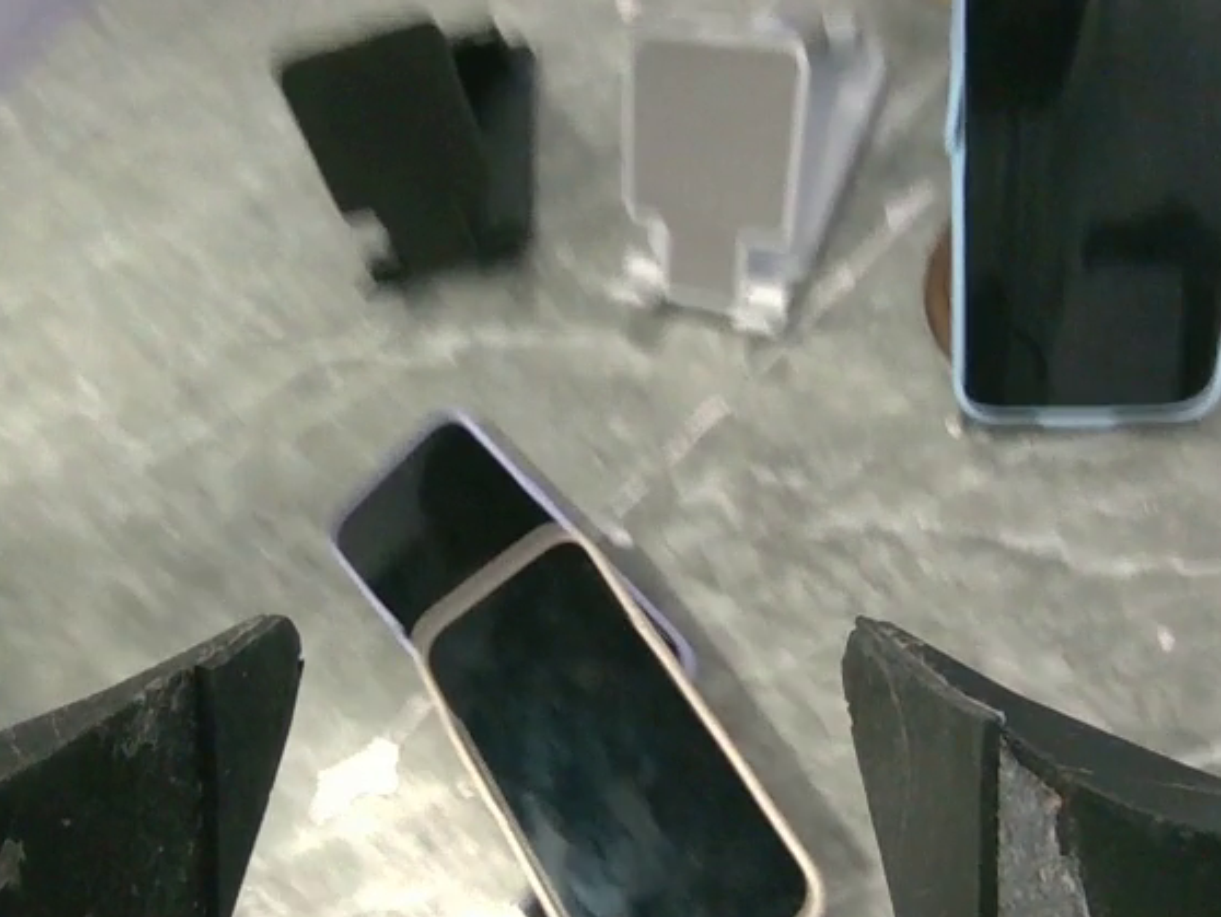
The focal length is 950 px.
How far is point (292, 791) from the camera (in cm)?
35.8
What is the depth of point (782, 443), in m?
0.34
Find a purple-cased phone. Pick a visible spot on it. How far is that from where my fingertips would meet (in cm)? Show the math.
Where the fingertips would meet: at (569, 640), depth ≈ 14.9 cm
Purple-cased phone: at (423, 526), depth ≈ 36.4 cm
Forward = object depth - fingertip depth = 36.4 - 14.9 = 21.5 cm
Right of the fingertips ≈ -6.4 cm
Down from the fingertips ≈ -1.7 cm
Distance = sqrt(forward^2 + right^2 + down^2) = sqrt(21.5^2 + (-6.4)^2 + (-1.7)^2) = 22.5 cm
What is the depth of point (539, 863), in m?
0.30
